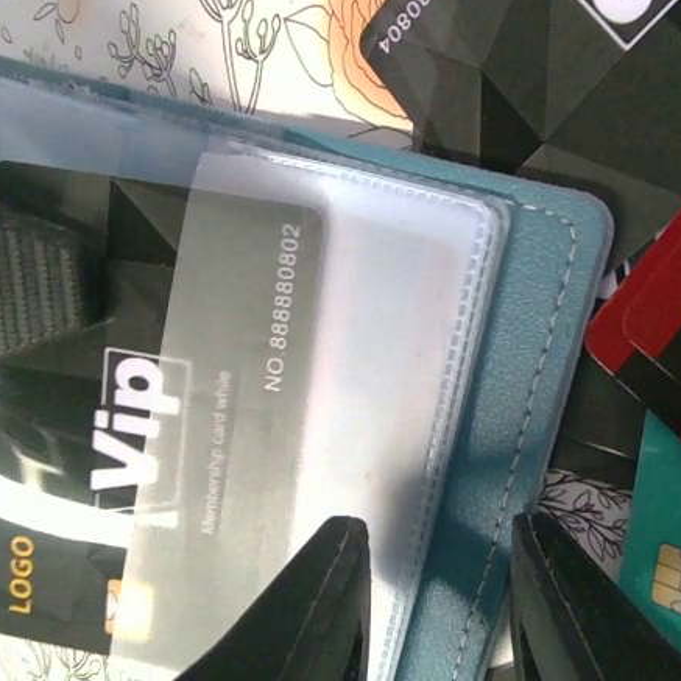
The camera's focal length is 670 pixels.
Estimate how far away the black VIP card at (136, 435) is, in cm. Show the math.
True size ~ 8.0 cm
Opposite edges: (120, 623), (159, 184)
Size in pixels = sqrt((159 - 120)**2 + (623 - 184)**2) = 441 px
Distance = focal length * true size / size in pixels = 670 * 8.0 / 441 = 12.2 cm
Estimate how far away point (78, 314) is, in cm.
10.4
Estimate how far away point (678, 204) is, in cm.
8.0
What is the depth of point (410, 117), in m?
0.101
